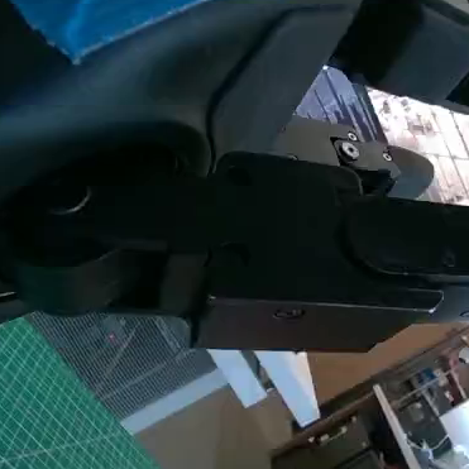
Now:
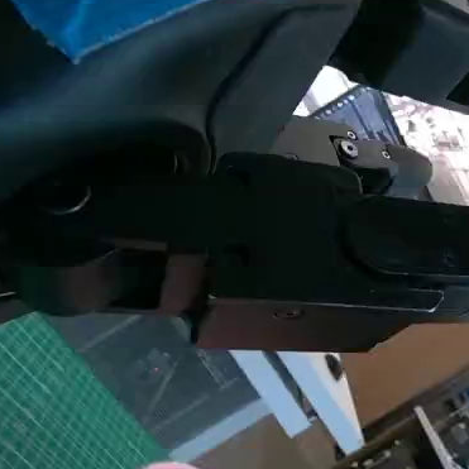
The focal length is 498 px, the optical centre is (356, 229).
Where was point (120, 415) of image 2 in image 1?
[60, 370]
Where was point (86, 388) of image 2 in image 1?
[23, 340]
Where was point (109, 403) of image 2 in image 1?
[48, 357]
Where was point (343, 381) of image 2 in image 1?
[302, 354]
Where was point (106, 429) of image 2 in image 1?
[44, 383]
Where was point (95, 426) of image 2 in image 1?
[31, 379]
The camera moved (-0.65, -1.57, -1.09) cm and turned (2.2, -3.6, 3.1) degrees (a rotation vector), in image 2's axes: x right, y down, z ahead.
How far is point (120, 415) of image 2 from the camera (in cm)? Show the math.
Match in image 1: (60, 370)
Lens distortion: small
With the camera's turn undone = (60, 370) rotated by (-2.2, 3.6, -3.1) degrees = (106, 400)
Shift in y = 400 - 415 = -15 px
Pixels from centre = 400 - 229 = 171 px
Depth = (focal length * move down - pixels from centre * move ahead) / shift = (498 * (-1.57) - 171 * (-1.09)) / (-15) = (-781.86 - (-186.39)) / (-15) = -595.47 / (-15) = 39.7 cm
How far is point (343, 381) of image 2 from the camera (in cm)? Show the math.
Match in image 1: (302, 354)
Lens distortion: small
With the camera's turn undone = (302, 354) rotated by (-2.2, 3.6, -3.1) degrees = (340, 376)
Shift in y = 376 - 381 = -5 px, too small to triangulate
Estimated depth ~ 136.6 cm
